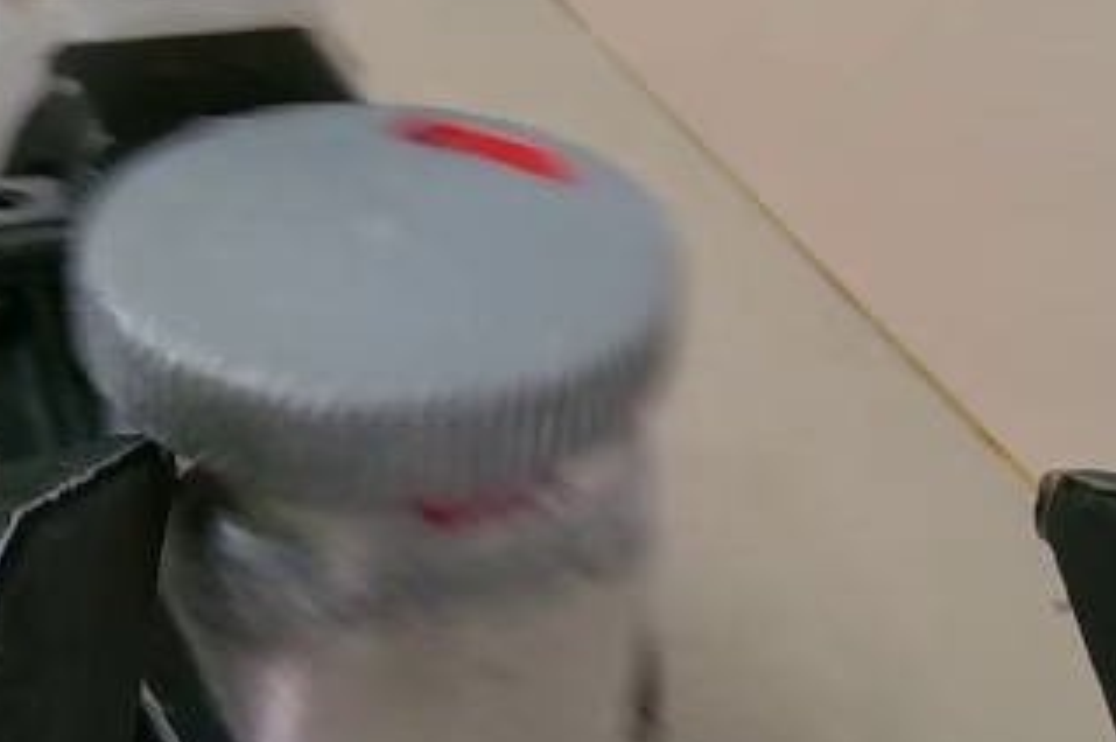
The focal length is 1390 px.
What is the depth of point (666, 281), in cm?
11.2
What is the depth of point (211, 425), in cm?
10.0
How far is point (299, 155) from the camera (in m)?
0.122
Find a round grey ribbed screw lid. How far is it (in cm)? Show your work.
Pixel: (344, 302)
Edge pixels: (75, 304), (673, 304)
Span in pixels = 673 - 75 = 598 px
Real span: about 4.7 cm
Depth = focal length * real span / span in pixels = 1390 * 4.7 / 598 = 10.9 cm
